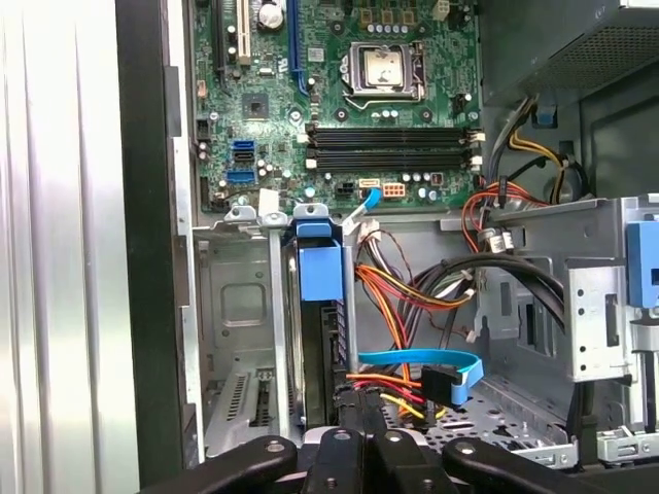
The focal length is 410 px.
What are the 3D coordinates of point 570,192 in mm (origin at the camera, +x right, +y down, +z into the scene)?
(233, -57, 389)

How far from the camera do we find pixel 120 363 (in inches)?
13.49

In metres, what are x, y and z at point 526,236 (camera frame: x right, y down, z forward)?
(0.152, -0.012, 0.311)

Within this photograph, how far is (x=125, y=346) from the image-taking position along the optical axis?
343 mm

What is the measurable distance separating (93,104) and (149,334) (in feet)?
0.851

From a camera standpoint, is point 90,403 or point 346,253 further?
point 90,403

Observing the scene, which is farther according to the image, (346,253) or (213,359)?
(213,359)

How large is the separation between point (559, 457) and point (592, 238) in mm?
127

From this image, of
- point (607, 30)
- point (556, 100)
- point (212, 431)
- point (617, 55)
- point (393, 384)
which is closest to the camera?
point (393, 384)

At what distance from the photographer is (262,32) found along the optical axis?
34.1 centimetres

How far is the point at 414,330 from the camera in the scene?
31.1cm

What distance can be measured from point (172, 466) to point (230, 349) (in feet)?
0.567

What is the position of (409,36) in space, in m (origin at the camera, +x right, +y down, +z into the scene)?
(0.071, -0.191, 0.358)

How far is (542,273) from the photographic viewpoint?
26.6cm

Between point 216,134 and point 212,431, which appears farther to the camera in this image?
point 216,134

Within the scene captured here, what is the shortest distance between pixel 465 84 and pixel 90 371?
0.411 m

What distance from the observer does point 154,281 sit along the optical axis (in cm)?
17.8

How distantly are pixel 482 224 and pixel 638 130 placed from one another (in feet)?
0.474

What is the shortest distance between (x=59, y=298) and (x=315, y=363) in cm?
25.2

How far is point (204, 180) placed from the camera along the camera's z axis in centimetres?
33.0

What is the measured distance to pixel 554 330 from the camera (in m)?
0.282

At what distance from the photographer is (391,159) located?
35.0cm

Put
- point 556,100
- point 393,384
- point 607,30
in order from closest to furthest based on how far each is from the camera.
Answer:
point 393,384 < point 607,30 < point 556,100
